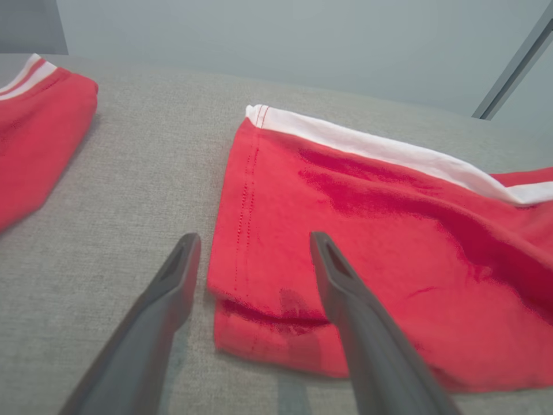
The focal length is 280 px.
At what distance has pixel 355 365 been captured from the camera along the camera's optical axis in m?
0.070

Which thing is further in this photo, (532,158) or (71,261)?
(532,158)

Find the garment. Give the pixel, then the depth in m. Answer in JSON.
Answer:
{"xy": [409, 242], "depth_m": 0.164}

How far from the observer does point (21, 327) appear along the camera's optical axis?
4.33 inches

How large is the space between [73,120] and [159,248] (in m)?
0.106

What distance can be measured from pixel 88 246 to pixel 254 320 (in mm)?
91

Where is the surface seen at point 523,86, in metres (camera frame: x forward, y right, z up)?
(0.675, 0.582, 0.285)

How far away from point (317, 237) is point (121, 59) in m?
0.631

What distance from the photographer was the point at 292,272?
140mm

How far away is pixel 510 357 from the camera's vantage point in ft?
0.437

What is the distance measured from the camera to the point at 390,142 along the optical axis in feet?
0.666

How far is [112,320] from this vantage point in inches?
4.70

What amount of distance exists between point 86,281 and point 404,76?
70.4cm

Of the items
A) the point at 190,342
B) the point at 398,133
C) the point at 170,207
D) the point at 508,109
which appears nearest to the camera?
the point at 190,342

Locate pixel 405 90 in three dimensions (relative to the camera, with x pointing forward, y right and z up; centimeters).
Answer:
(65.8, 29.2, 26.6)

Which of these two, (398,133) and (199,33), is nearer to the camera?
(398,133)

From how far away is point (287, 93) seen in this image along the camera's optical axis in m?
0.308

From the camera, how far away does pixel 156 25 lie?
505mm
